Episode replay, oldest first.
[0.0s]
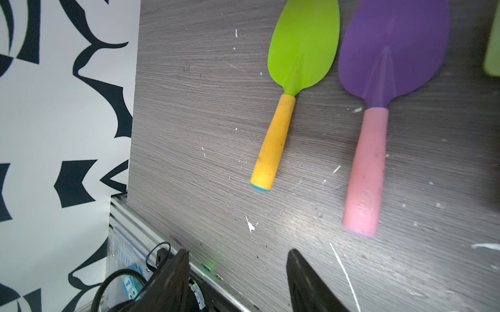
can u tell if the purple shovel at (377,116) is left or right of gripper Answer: right
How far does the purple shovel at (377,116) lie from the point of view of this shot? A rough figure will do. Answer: 6 inches
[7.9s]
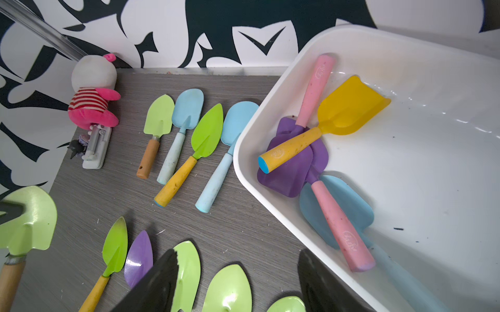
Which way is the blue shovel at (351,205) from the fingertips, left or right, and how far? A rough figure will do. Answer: right by 6 inches
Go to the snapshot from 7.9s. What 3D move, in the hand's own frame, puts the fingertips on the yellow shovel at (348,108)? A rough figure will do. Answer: right by 6 inches, up by 1 inch, forward by 7 inches
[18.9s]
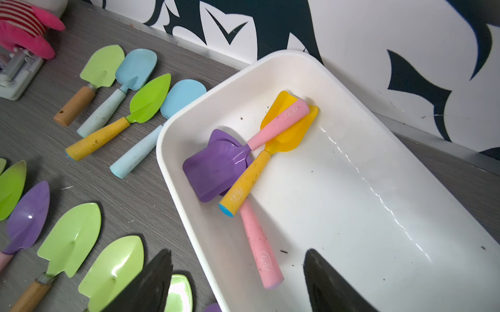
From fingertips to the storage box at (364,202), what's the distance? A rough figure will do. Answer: 9 inches
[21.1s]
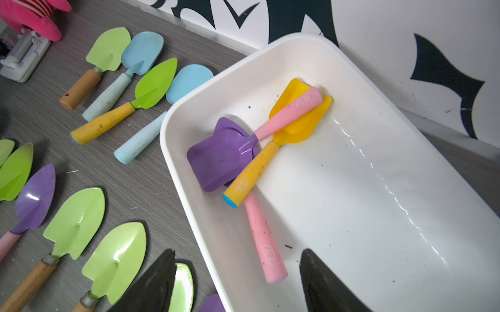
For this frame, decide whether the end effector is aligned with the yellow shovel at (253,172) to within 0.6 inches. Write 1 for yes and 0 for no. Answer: 0
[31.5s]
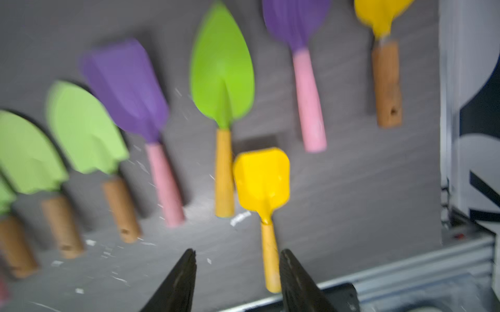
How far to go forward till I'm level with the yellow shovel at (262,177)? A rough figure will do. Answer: 4 inches
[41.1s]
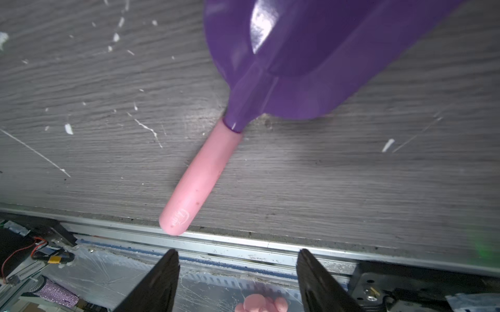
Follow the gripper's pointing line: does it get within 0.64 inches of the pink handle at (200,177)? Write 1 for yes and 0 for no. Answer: 0
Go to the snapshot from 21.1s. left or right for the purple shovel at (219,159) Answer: left
